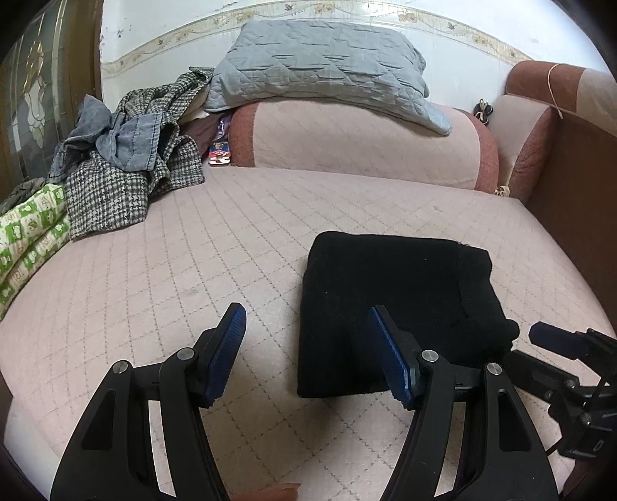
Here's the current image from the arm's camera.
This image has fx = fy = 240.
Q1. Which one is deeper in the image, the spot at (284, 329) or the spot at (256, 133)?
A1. the spot at (256, 133)

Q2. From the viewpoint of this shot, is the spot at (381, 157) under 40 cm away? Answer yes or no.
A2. no

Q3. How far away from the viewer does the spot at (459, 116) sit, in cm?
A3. 49.9 cm

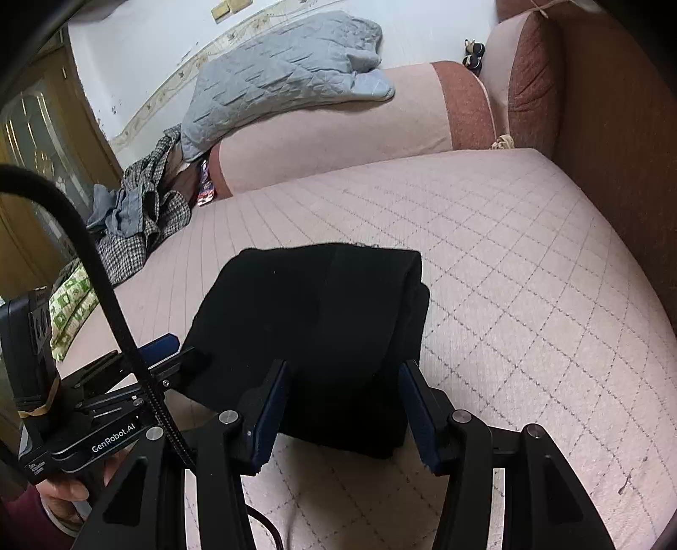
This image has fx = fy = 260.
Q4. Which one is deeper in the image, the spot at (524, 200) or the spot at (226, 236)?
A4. the spot at (226, 236)

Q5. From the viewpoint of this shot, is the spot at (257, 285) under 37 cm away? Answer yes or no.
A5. yes

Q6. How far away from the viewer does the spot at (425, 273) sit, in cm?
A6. 23.1 cm

